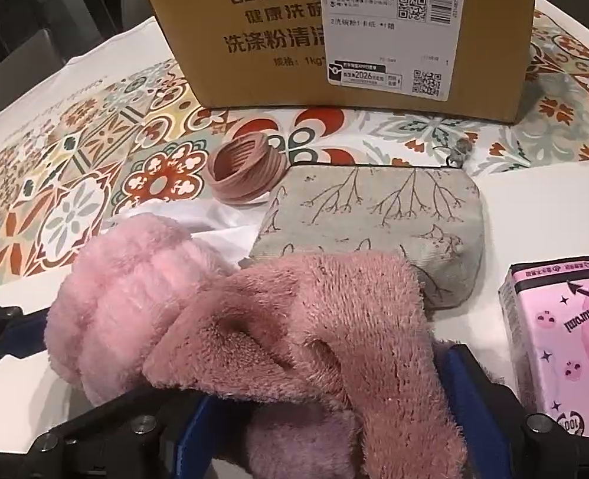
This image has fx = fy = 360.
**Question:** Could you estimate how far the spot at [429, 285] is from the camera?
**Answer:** 4.8 inches

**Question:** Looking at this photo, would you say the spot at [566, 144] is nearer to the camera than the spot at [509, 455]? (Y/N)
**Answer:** N

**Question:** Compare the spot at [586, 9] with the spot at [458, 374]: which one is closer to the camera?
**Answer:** the spot at [458, 374]

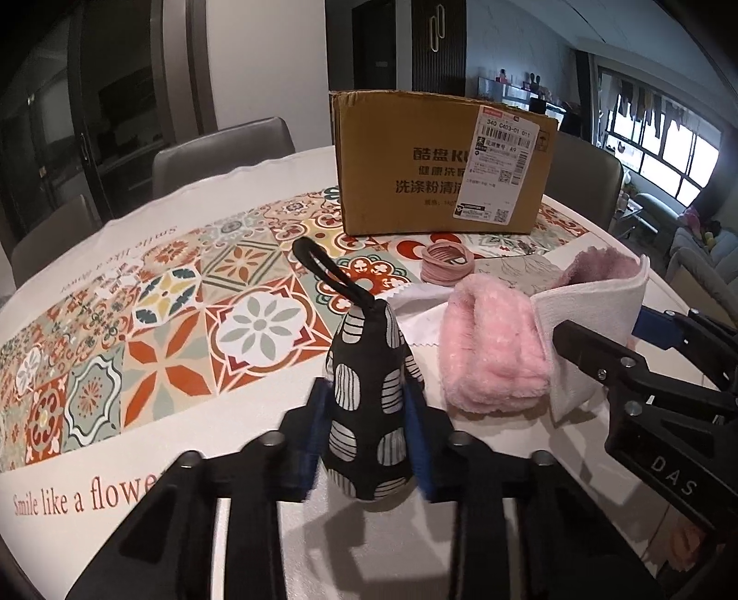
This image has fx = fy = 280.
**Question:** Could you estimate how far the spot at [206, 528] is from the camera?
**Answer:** 1.9 inches

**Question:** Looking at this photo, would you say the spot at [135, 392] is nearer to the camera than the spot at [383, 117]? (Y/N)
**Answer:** Y

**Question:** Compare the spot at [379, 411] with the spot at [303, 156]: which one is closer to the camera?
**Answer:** the spot at [379, 411]

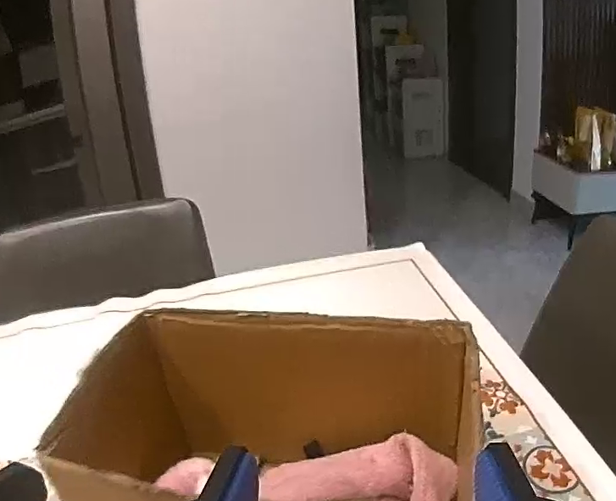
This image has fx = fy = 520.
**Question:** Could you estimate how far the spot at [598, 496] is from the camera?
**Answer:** 12.7 inches

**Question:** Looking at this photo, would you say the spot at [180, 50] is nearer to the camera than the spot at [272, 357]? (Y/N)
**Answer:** N

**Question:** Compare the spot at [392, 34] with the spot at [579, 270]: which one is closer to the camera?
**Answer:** the spot at [579, 270]

